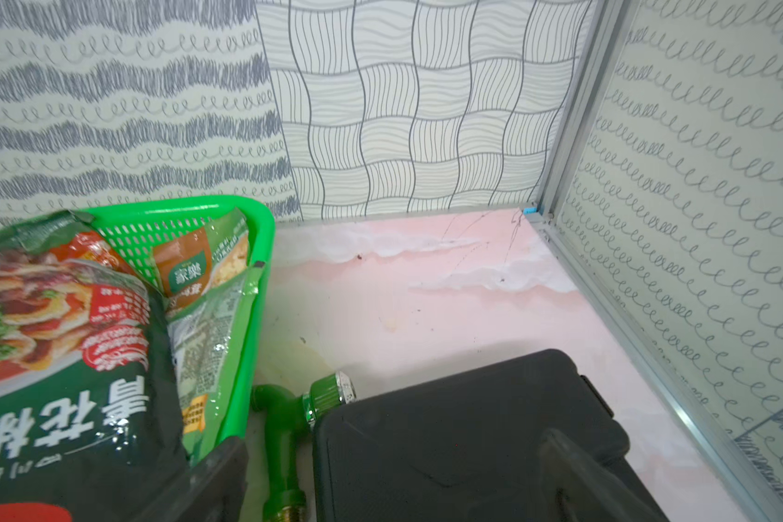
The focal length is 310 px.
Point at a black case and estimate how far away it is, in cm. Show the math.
Location: (468, 432)
Edges: (317, 512), (623, 429)
Span in the image = sqrt((623 - 317)^2 + (512 - 429)^2) = 317 px
True span ≈ 18.2 cm
Distance from the camera = focal length * true span / span in the image = 310 * 18.2 / 317 = 17.8 cm
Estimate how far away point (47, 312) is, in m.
0.210
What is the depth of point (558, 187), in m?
0.481
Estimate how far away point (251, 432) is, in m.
0.242
